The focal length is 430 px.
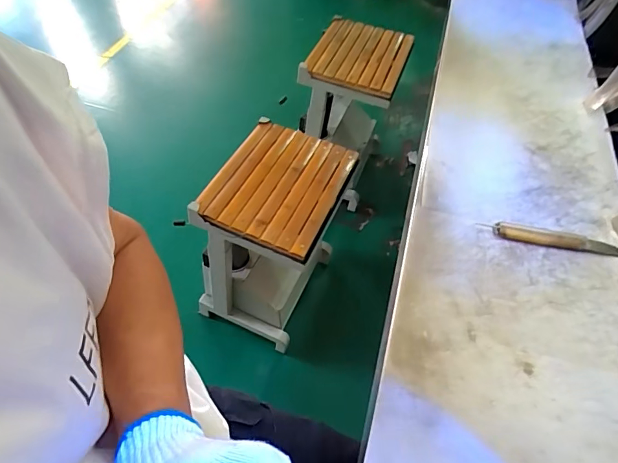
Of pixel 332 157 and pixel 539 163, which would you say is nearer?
pixel 539 163

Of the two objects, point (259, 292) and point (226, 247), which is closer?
point (226, 247)

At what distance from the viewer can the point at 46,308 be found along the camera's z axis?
0.757 ft

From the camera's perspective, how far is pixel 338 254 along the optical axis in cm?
156.3

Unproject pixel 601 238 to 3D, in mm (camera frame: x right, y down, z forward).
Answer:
(416, 11, 666)

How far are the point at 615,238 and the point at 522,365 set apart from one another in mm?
277

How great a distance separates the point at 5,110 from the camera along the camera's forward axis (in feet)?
0.734

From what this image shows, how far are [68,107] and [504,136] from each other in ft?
2.442

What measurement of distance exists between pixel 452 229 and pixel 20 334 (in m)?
0.570

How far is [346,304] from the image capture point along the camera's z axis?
5.060 ft

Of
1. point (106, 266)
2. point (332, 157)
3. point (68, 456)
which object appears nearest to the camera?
point (68, 456)

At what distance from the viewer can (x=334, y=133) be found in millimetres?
1659

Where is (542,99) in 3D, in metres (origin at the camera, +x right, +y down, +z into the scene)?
(0.449, -0.255, 0.889)

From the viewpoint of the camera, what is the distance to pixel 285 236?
0.933 metres

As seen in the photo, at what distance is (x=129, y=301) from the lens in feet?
1.203

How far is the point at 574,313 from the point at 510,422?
18.7cm

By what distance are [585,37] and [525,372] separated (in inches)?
36.92

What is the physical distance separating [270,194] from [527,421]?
0.695m

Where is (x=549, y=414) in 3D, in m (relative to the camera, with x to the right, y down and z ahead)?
(0.256, 0.198, 0.495)

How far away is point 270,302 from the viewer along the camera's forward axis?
3.947 ft

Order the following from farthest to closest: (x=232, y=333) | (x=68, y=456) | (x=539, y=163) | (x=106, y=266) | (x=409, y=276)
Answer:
(x=232, y=333), (x=539, y=163), (x=409, y=276), (x=106, y=266), (x=68, y=456)

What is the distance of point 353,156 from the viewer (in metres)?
1.144

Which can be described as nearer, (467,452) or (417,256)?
(467,452)
